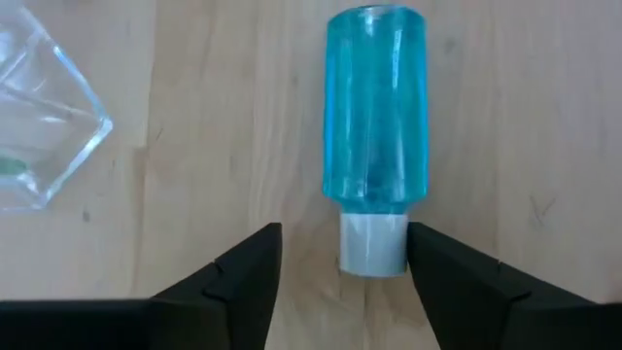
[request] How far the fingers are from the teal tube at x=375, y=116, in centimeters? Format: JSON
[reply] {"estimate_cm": 4.1}
